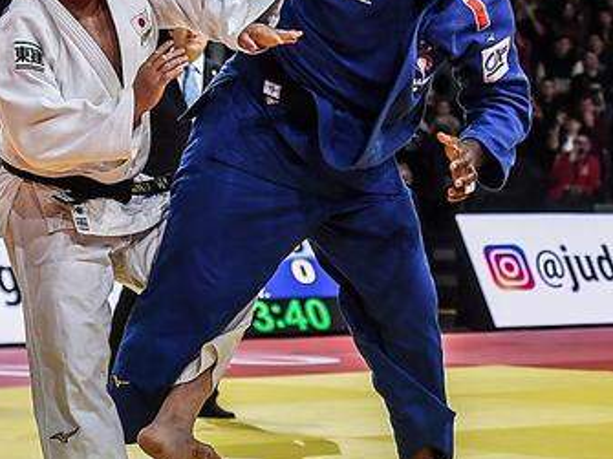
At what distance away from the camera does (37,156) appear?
217 inches

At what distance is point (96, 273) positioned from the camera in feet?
18.9

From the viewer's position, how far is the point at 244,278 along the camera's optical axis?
19.4ft

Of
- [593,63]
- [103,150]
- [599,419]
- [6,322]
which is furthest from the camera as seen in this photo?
[593,63]

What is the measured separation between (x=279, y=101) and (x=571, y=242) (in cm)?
1142

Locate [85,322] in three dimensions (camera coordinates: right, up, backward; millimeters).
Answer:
(-601, -253, -5669)

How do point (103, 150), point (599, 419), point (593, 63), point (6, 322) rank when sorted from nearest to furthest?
point (103, 150) < point (599, 419) < point (6, 322) < point (593, 63)

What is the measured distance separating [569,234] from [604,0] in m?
8.17

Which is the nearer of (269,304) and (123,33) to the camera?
(123,33)

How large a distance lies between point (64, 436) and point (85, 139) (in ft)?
2.66

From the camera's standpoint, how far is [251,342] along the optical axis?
15992 mm

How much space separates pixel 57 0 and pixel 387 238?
1.18 meters

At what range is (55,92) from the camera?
555cm

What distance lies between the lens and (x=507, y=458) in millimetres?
8519

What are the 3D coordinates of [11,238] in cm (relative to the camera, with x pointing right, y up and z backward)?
(-82, -3, -582)

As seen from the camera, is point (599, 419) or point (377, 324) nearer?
point (377, 324)

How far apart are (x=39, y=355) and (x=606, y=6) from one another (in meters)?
19.7

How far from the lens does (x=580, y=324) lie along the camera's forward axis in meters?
17.1

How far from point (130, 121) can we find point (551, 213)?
40.0ft

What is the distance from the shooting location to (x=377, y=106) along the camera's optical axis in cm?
597

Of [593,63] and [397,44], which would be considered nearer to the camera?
[397,44]

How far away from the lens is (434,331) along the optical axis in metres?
6.20

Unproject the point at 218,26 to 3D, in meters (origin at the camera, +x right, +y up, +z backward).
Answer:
(-0.25, 0.57, -5.83)
